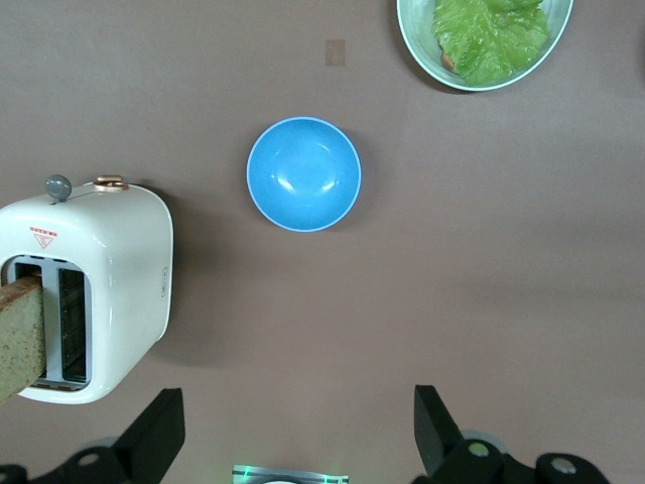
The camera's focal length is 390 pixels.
the white toaster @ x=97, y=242 sideways distance from gripper (centimetres) = 21.3 left
the bright blue bowl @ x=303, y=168 along-axis offset from fingertips (centimetres) = 34.3
remaining end effector advance to the white toaster (centimetres) = 21.8
